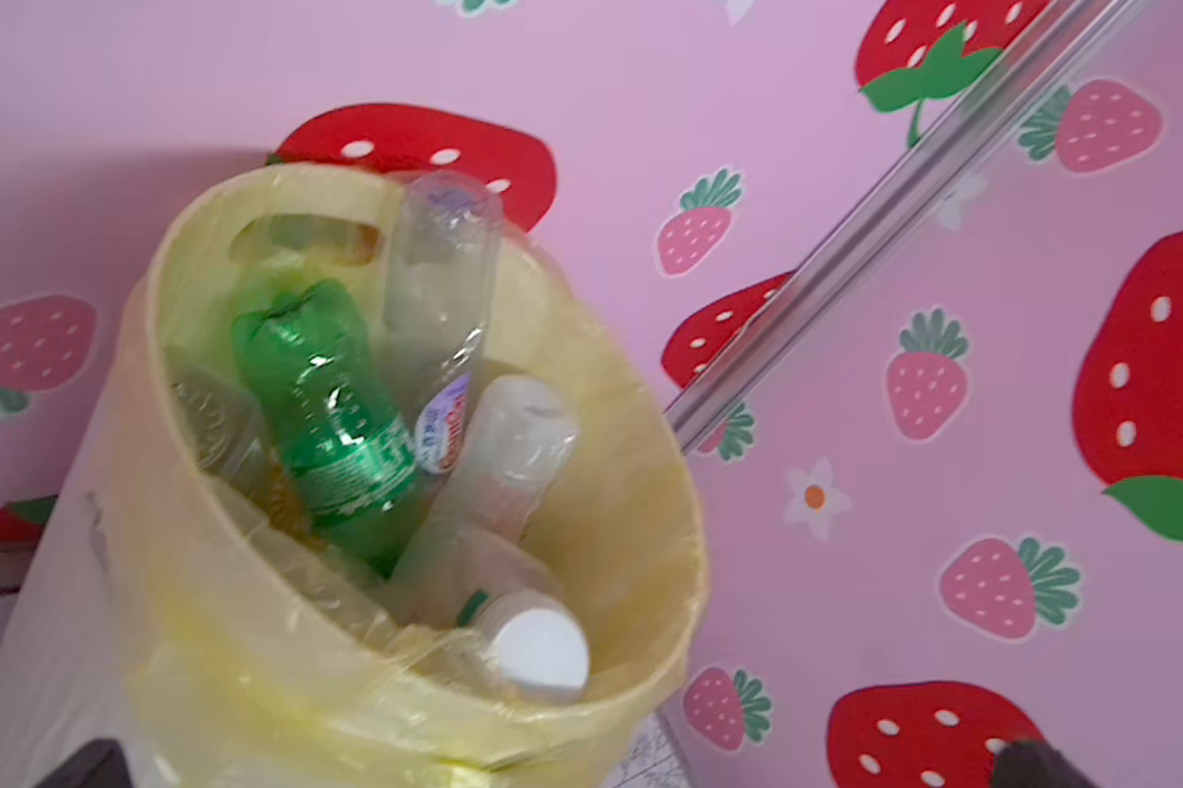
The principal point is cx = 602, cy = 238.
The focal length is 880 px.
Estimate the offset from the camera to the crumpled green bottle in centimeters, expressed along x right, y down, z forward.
-11.5, 5.7, 42.3

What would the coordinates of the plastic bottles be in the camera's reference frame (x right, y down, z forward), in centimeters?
-4.6, 8.6, 44.6

